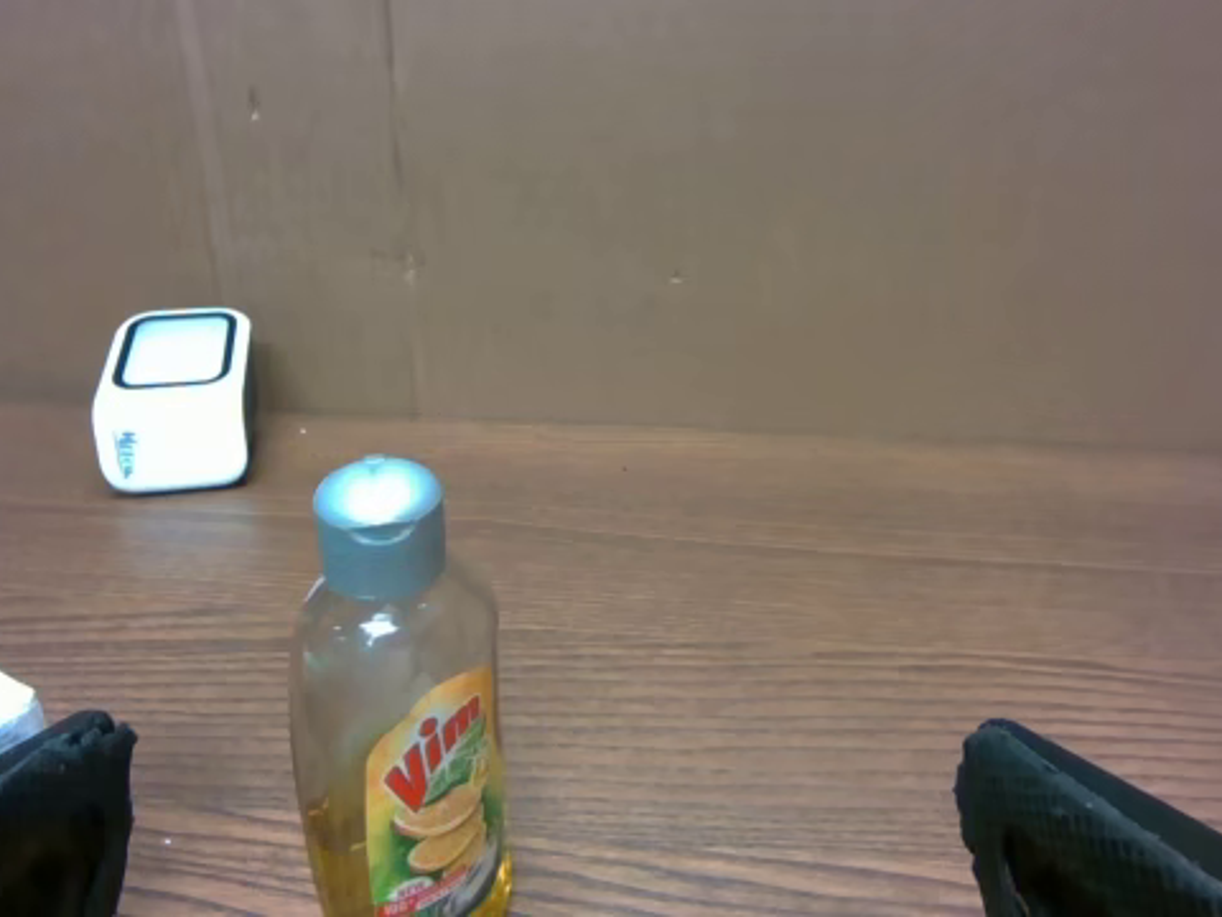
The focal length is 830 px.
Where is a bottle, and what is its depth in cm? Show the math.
Position in the image: (395, 701)
Opposite edges: (291, 694), (492, 682)
Apparent size = √((492 − 291)² + (694 − 682)²) = 201 px
True size ≈ 5.2 cm
Distance from the camera = focal length × true size ÷ apparent size = 830 × 5.2 ÷ 201 = 21.5 cm
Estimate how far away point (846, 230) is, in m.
0.56
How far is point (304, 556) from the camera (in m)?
0.47
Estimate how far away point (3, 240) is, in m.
0.62
